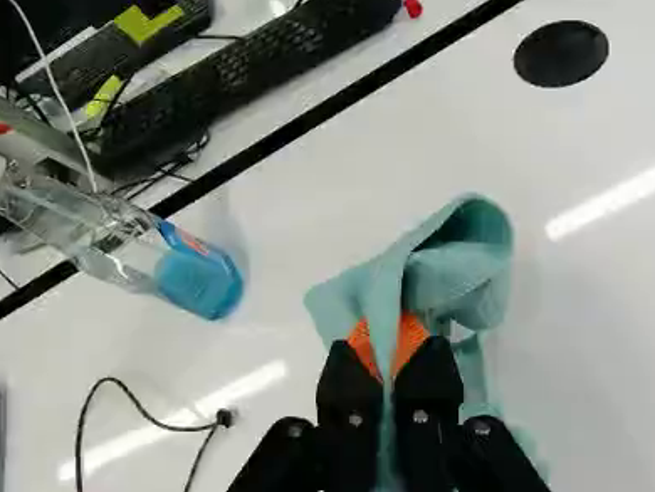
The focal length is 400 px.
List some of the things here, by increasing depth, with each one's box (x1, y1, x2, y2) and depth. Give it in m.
1. black round disc: [514, 20, 610, 87], 0.410 m
2. yellow sticky note: [114, 5, 183, 45], 0.514 m
3. yellow sticky note: [86, 76, 123, 119], 0.621 m

